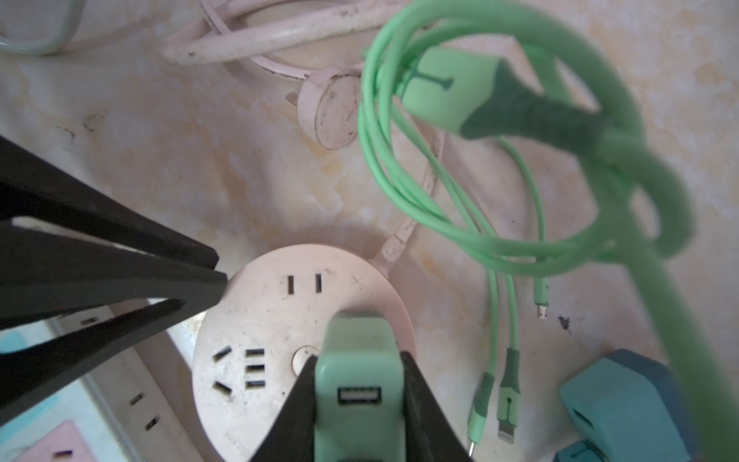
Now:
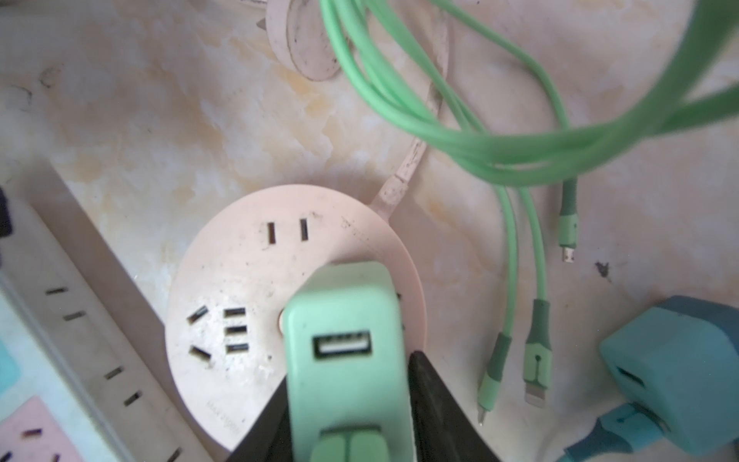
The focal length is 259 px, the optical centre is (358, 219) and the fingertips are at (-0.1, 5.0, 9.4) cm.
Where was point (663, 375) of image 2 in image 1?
[607, 419]
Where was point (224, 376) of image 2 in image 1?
[242, 409]
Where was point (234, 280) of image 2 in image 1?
[256, 325]
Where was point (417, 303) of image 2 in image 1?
[411, 349]
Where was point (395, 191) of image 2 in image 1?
[395, 250]
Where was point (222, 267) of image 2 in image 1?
[246, 313]
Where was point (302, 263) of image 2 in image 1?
[315, 312]
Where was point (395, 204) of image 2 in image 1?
[394, 261]
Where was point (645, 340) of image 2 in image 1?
[595, 388]
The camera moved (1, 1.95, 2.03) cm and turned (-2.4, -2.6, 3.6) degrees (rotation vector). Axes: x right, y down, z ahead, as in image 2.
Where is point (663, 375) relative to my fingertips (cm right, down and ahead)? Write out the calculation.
Match in image 1: (607, 419)
Lens distortion: small
Corrected for the turn = (607, 419) rotated by (2.4, 2.6, -3.6) degrees = (635, 395)
Shift in x = 635 - 663 = -28 px
Pixels from centre = 635 - 358 = 277 px
Depth = (focal length * move right - pixels from centre * move ahead) / shift = (259 * 1 - 277 * 2.03) / (-28) = (259 - 562.31) / (-28) = -303.31 / (-28) = 10.8 cm
Right of the camera ≈ 12.7 cm
Down from the camera ≈ 6.1 cm
From the fingertips = (right, down, depth) - fingertips = (12.7, 6.1, 10.8) - (-0.1, 5.0, 9.4) = (12.8, 1.1, 1.4) cm
Would closing now pinch that exact spot? no
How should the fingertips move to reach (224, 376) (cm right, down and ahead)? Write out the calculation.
Match in image 1: (242, 409)
Lens distortion: small
Corrected for the turn = (242, 409) rotated by (2.4, 2.6, -3.6) degrees = (270, 396)
Shift in x = 270 - 224 = 46 px
Pixels from centre = 270 - 358 = -88 px
Depth = (focal length * move right - pixels from centre * move ahead) / shift = (259 * 1 - (-88) * 2.03) / 46 = (259 - (-178.64)) / 46 = 437.64 / 46 = 9.5 cm
Right of the camera ≈ -4.9 cm
Down from the camera ≈ 5.4 cm
From the fingertips = (right, down, depth) - fingertips = (-4.9, 5.4, 9.5) - (-0.1, 5.0, 9.4) = (-4.8, 0.4, 0.1) cm
Would closing now pinch that exact spot? maybe
